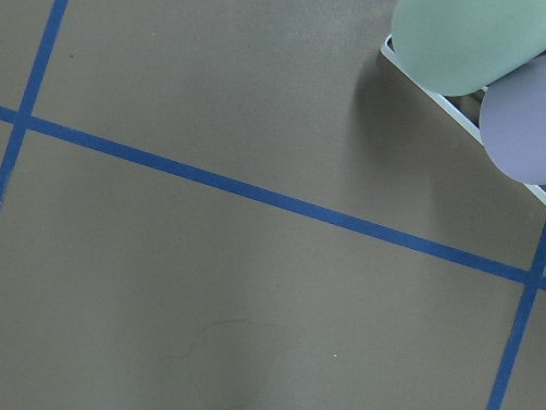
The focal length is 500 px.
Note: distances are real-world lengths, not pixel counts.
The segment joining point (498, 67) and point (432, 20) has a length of 4.5 cm.
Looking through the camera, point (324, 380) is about 37.2 cm away.
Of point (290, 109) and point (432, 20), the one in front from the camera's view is point (432, 20).
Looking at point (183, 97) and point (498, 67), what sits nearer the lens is point (498, 67).
